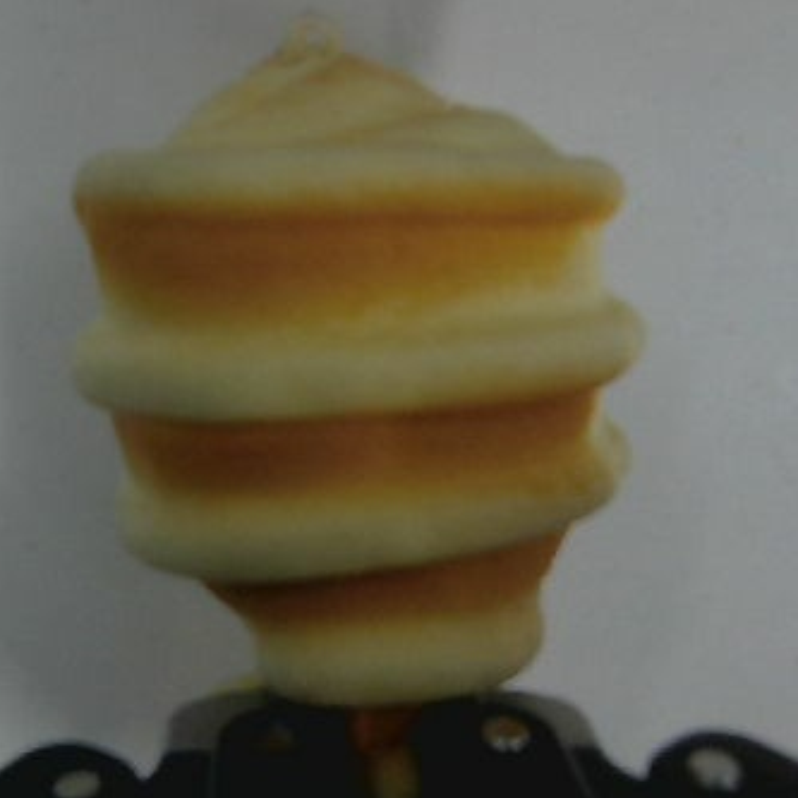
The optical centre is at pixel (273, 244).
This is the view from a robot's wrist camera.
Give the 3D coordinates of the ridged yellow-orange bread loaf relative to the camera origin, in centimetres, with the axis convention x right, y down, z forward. (0.7, 1.0, 10.3)
